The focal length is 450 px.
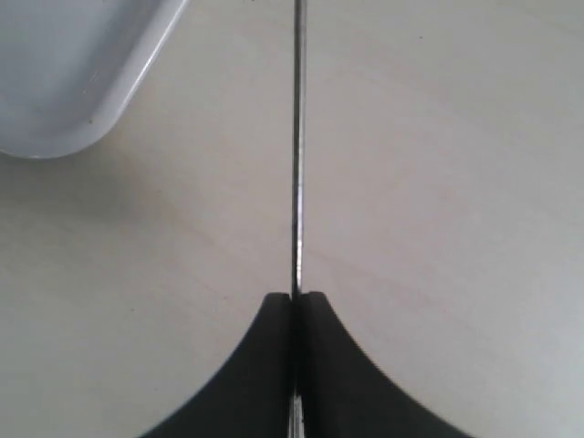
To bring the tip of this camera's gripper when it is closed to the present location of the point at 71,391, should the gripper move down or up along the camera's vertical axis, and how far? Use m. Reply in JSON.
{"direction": "down", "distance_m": 0.035}

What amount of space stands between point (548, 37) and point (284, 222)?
115 millimetres

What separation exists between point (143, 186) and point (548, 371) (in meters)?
0.167

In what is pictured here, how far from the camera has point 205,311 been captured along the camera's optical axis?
0.539 ft

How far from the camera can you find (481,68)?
16.2 cm

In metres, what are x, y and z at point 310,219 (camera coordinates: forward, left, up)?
(0.163, -0.007, -0.007)

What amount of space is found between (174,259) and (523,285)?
130 millimetres

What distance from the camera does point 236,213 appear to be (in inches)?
6.35

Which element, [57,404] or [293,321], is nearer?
[293,321]

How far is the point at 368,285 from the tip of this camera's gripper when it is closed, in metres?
0.054

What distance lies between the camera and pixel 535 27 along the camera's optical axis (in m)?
0.162

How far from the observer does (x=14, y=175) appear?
156 mm

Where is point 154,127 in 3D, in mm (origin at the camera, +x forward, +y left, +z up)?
(157, 47, 26)

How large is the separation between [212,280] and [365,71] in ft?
0.304

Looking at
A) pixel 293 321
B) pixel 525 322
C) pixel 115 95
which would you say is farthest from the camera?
pixel 525 322

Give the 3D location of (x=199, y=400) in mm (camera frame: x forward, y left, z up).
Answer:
(71, 14, -31)

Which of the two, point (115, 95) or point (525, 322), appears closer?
point (115, 95)

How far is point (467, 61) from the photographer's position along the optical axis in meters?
0.161

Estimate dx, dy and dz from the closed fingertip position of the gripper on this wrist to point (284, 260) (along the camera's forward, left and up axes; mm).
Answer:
(44, 4, 12)

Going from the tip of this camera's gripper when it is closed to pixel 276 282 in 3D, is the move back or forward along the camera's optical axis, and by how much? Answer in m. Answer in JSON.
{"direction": "forward", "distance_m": 0.045}

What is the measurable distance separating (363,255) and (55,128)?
0.115 meters

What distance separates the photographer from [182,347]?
0.541 feet

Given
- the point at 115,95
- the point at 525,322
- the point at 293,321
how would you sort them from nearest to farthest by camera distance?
the point at 293,321 < the point at 115,95 < the point at 525,322

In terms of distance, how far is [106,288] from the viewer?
161mm

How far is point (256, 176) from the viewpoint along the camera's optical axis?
16.1 cm

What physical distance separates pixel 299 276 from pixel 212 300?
3.3 centimetres

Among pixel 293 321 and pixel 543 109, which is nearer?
pixel 293 321
